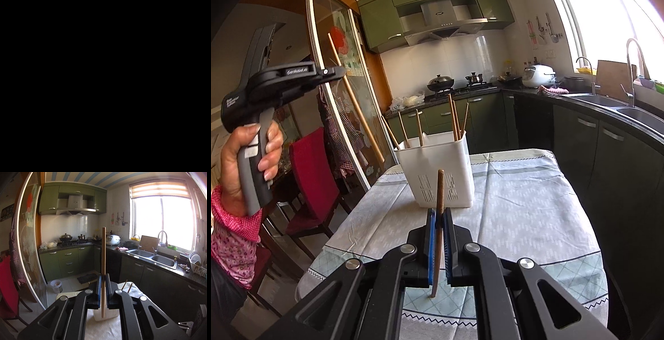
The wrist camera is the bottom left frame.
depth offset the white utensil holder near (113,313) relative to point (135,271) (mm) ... -739
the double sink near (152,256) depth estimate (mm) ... 1060
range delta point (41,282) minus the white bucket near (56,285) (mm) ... -201
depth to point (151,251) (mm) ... 1220
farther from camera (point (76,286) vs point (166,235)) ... point (76,286)
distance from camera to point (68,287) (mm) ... 1491
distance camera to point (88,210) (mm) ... 1631
